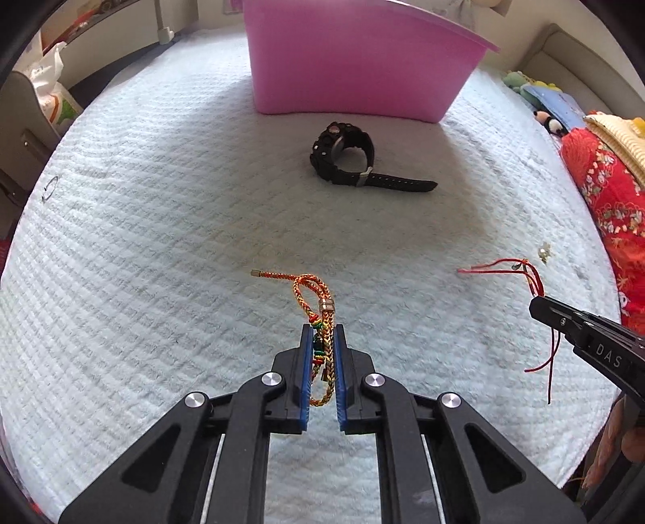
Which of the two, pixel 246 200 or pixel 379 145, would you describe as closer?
pixel 246 200

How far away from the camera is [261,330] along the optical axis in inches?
6.89

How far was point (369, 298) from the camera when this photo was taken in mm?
194

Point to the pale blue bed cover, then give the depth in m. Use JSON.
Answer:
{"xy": [161, 242], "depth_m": 0.192}

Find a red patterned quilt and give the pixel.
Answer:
(609, 210)

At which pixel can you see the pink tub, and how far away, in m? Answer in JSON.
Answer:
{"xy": [355, 65], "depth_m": 0.221}

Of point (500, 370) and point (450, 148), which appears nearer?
point (500, 370)

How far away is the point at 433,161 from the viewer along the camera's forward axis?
0.279 meters

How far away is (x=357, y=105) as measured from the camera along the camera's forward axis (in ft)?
0.946

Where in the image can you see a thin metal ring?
(50, 188)

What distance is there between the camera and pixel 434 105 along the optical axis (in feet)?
0.953

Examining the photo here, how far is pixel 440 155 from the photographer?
0.287m

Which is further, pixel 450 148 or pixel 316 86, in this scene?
pixel 450 148

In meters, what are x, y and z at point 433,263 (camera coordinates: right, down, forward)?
(0.102, -0.006, 0.213)

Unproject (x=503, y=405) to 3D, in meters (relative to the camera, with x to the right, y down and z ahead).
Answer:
(0.172, 0.129, 0.162)

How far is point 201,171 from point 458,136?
1.274 feet

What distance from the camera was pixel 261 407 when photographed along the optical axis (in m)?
0.062

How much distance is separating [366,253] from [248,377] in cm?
13.7

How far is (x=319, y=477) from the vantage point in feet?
0.434

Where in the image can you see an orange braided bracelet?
(313,292)

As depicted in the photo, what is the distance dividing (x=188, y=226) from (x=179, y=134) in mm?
163

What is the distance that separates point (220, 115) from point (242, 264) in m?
0.238

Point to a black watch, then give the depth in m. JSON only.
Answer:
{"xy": [343, 155], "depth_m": 0.258}
